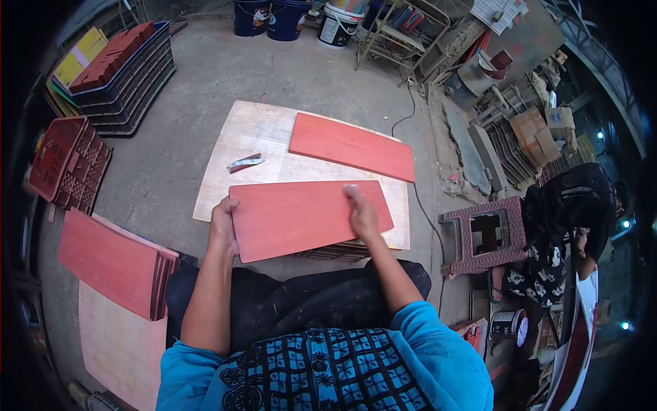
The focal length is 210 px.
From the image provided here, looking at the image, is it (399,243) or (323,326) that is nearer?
(323,326)

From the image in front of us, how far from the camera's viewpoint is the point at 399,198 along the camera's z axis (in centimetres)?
63.3

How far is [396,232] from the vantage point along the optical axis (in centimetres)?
59.5

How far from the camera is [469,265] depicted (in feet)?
2.789

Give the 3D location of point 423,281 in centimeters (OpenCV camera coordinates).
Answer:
(24.6, 19.0, 50.1)

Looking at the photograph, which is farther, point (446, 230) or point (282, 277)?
point (446, 230)

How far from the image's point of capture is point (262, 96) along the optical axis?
3.226 ft

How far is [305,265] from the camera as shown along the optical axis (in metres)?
0.799

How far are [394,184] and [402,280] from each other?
1.123 feet

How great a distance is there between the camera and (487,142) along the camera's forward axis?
1335 millimetres

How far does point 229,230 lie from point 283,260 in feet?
1.622

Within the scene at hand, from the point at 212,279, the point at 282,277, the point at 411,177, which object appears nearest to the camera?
the point at 212,279

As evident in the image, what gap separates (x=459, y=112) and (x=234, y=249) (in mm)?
1912

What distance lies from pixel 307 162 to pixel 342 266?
0.474 m

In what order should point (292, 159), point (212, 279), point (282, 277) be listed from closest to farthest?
point (212, 279), point (292, 159), point (282, 277)

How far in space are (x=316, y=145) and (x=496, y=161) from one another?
1.582 metres

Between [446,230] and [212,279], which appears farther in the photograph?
[446,230]

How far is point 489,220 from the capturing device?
101.4 centimetres

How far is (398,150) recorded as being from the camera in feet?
2.192

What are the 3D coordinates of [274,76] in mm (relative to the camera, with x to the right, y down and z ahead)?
(-346, -807, 1055)

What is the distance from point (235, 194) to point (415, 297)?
1.366ft

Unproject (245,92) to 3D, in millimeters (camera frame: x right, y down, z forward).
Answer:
(-478, -659, 969)

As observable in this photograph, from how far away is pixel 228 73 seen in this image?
977 mm
